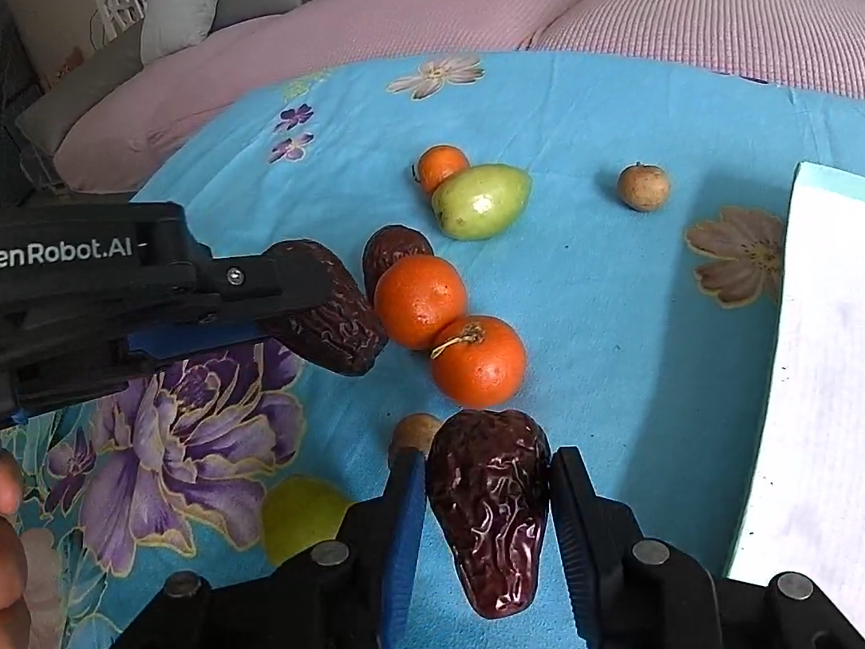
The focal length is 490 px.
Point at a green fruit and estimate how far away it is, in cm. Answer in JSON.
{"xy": [478, 203], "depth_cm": 22.9}
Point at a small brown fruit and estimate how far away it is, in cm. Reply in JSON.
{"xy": [642, 184], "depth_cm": 22.1}
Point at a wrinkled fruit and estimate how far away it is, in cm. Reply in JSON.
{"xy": [487, 462], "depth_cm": 10.8}
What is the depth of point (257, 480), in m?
0.185
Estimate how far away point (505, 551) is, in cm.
10.7
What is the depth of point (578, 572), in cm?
8.4
